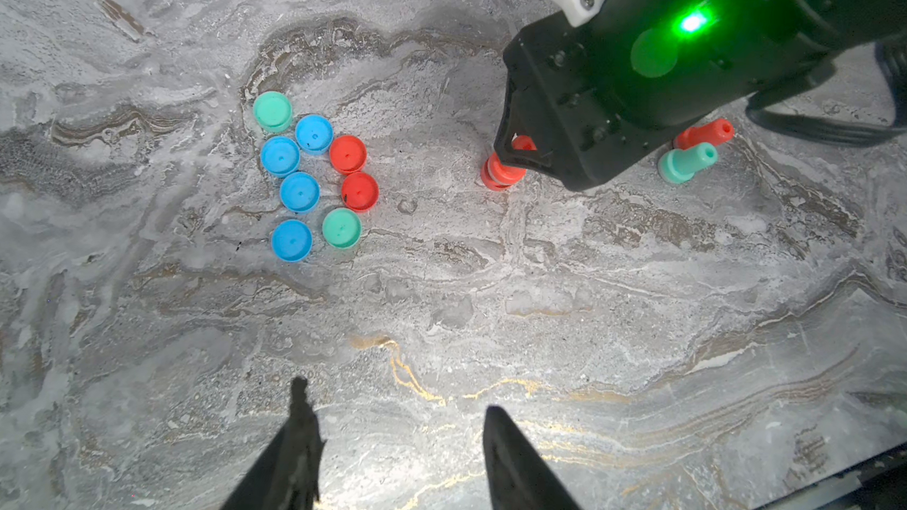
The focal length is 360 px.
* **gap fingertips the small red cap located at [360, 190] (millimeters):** 175
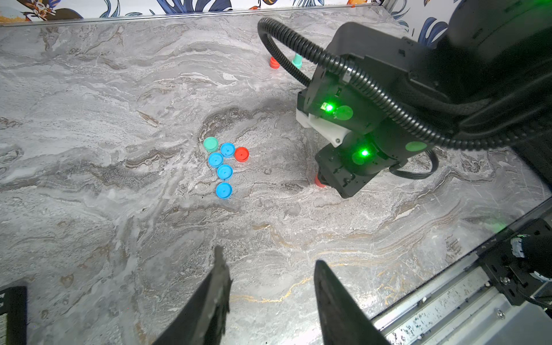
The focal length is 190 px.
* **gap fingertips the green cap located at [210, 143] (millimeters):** 294
